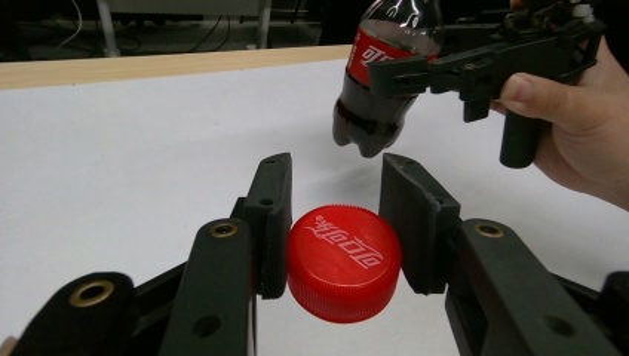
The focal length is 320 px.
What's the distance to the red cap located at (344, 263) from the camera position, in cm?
8.0 cm
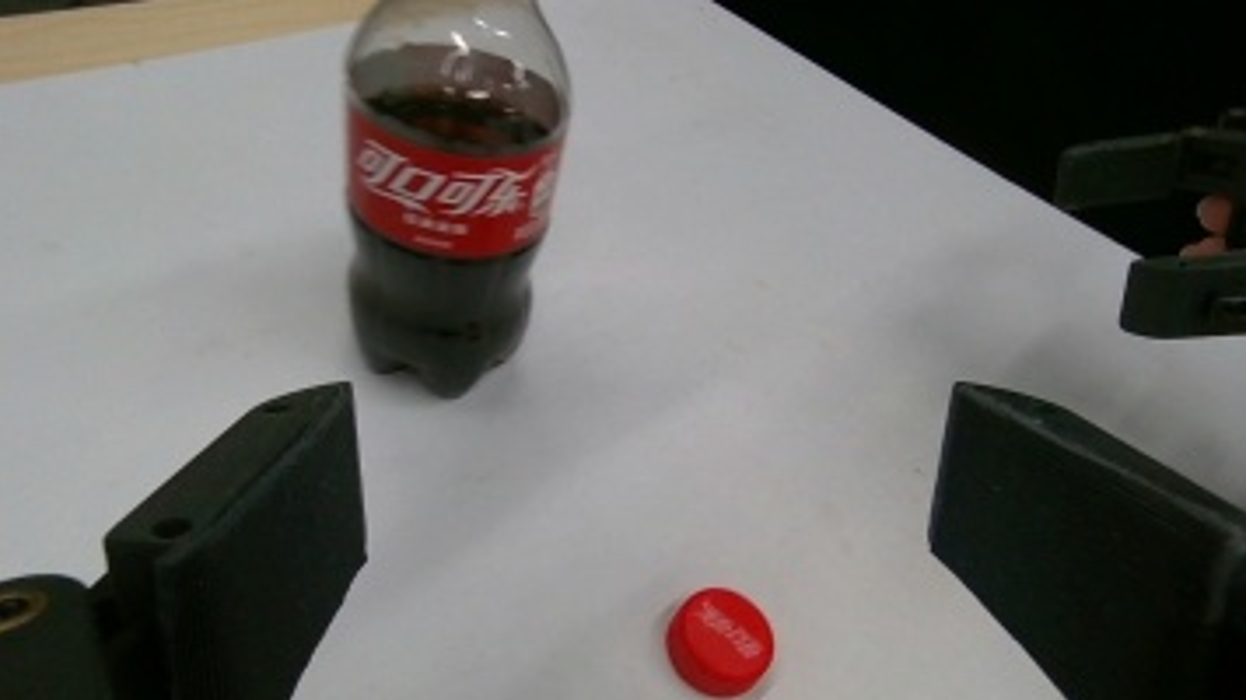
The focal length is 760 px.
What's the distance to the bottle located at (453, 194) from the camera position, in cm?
20.0 cm
